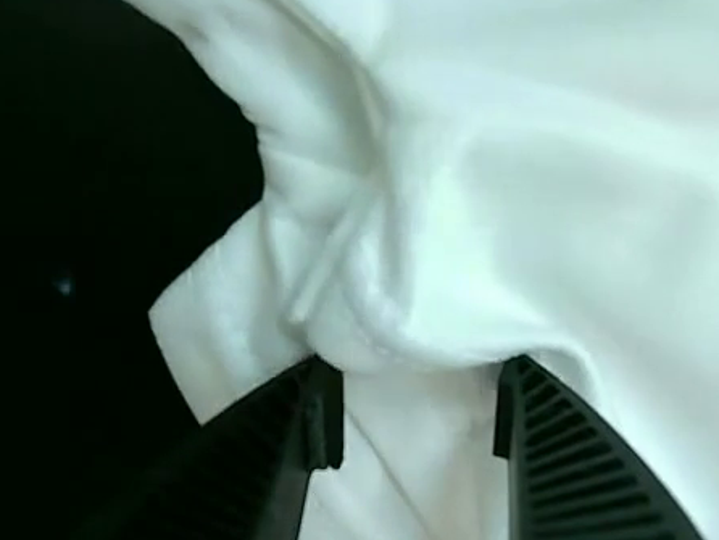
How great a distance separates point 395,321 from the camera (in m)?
0.122

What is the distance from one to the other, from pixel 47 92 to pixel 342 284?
0.188 feet

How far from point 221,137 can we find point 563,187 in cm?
5.7

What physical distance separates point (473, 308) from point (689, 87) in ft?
0.163

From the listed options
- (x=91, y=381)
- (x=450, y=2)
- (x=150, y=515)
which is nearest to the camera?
(x=150, y=515)

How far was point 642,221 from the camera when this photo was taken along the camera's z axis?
0.122 metres

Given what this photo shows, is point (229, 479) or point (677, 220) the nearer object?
point (229, 479)

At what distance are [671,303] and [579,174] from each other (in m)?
0.028

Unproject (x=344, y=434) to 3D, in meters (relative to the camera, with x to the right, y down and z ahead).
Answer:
(-0.003, 0.029, 0.129)

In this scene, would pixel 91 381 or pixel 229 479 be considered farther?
pixel 91 381

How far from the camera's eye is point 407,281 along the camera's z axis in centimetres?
12.2

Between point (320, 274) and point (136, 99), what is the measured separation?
0.137ft

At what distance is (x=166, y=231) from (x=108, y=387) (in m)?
0.034

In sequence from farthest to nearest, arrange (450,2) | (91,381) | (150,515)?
1. (91,381)
2. (450,2)
3. (150,515)

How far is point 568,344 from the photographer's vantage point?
0.128 meters

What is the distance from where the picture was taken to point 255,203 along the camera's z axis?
0.404ft

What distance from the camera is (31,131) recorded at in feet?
0.401

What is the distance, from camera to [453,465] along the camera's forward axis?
0.439 feet

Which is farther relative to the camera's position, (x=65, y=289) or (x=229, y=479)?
(x=65, y=289)

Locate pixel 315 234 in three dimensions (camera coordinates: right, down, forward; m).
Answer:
(-0.008, -0.006, 0.125)

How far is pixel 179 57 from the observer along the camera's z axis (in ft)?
0.375

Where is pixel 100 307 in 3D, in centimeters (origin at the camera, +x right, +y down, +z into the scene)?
(-4.6, 0.7, 13.3)

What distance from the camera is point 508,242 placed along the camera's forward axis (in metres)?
0.124
